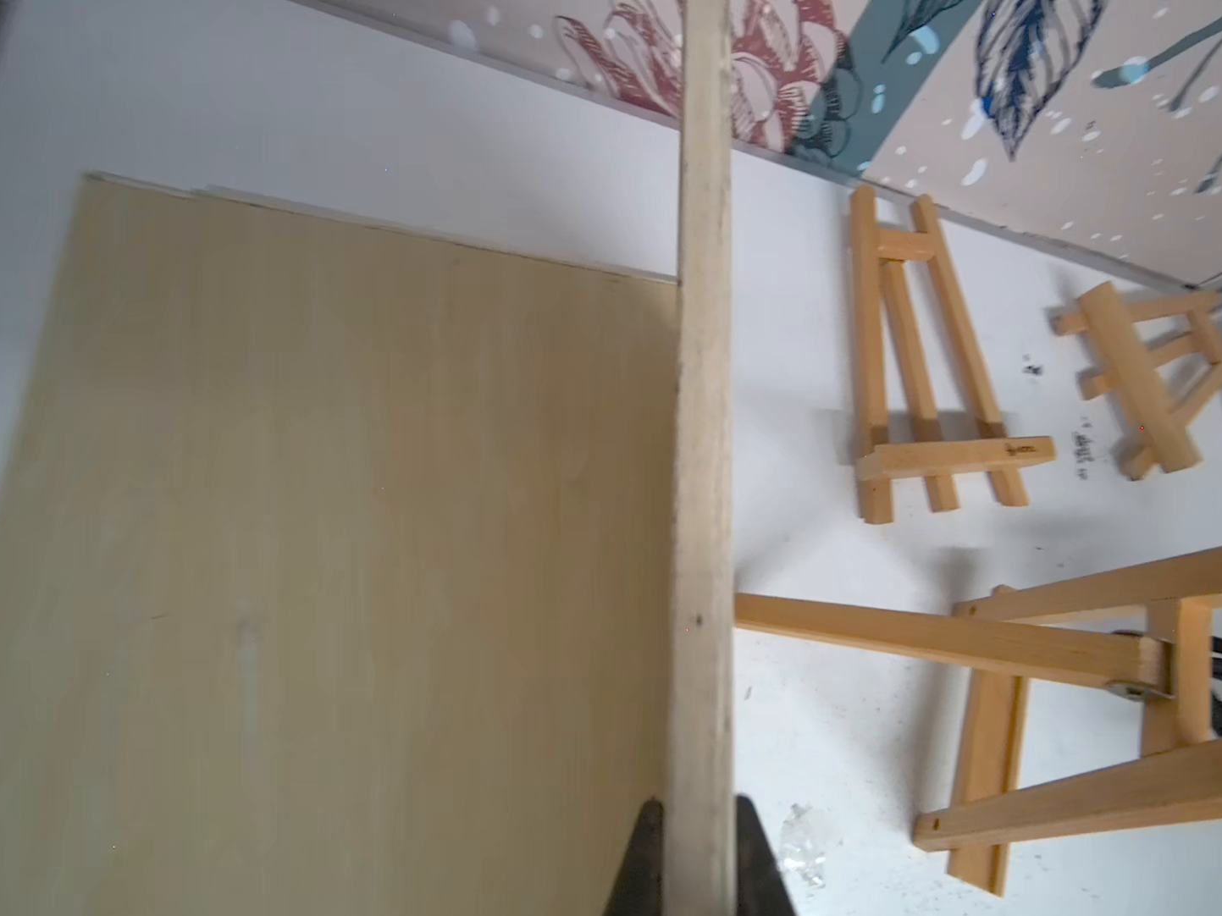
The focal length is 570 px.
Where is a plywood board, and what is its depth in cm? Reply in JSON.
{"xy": [298, 759], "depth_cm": 27.6}
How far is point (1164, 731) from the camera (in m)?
0.216
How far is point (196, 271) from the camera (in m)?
0.300
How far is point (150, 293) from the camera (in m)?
0.293
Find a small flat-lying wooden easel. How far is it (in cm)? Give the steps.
Pixel: (1134, 361)
Endpoints: (1132, 303), (1200, 461)
Span in pixels = √((1200 - 1132)² + (461 - 303)²) = 172 px
True span ≈ 18.7 cm
Depth = focal length · true span / span in pixels = 570 · 18.7 / 172 = 62.0 cm
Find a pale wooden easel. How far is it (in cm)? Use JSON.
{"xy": [1197, 777], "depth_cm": 19.4}
